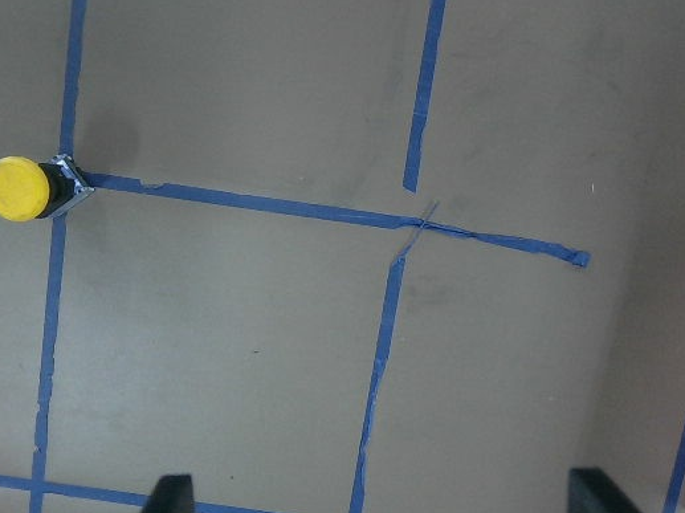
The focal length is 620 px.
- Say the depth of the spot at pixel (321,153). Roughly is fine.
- 43 cm
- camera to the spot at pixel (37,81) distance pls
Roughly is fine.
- 43 cm
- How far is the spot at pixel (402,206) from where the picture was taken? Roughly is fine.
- 44 cm
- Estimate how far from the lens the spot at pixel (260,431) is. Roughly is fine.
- 46 cm
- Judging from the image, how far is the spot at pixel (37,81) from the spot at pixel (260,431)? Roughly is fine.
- 30 cm
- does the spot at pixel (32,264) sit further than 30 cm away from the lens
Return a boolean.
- true
